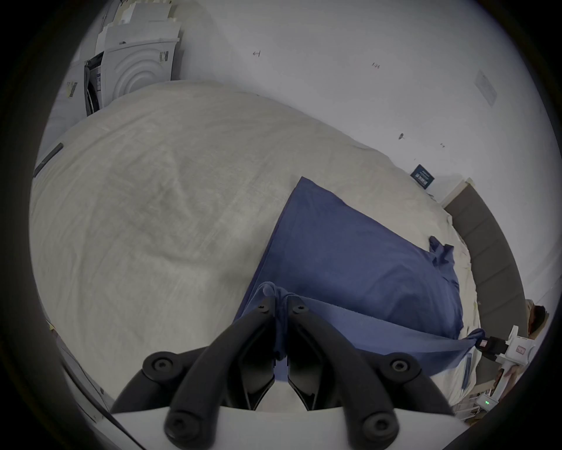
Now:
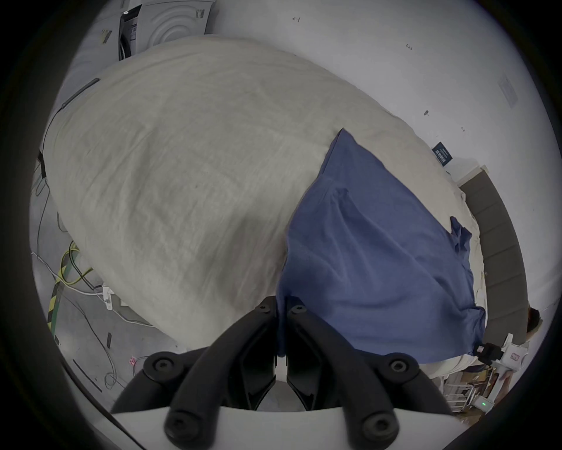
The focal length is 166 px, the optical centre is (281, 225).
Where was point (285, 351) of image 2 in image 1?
on the gripper
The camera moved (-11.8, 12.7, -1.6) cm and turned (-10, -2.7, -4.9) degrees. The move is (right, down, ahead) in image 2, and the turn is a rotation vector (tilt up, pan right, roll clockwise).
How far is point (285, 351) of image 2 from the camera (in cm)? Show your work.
In image 1: it moves with the camera, so can't triangulate
Depth ~ 8.3 cm
